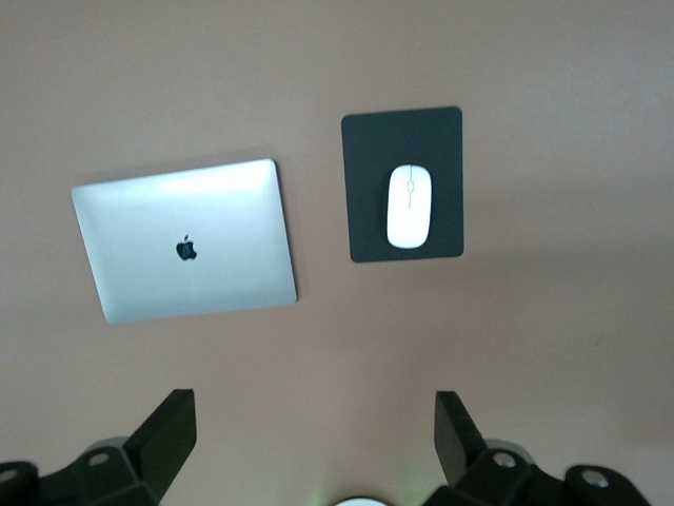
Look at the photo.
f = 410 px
Is it a mistake to try to cover the silver laptop at column 185, row 242 with a cloth cut exactly to the outline of the mouse at column 408, row 220? Answer in JSON.
Answer: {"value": "yes"}
If you traced a finger across the picture starting from its left side, would it hit the mouse at column 408, row 220 after the silver laptop at column 185, row 242? Answer in JSON.
Answer: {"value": "yes"}
To close the gap between the mouse at column 408, row 220 and the silver laptop at column 185, row 242 by moving only the mouse at column 408, row 220, which way should the arm slide it in the image, right or left? Answer in JSON.
Answer: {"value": "left"}
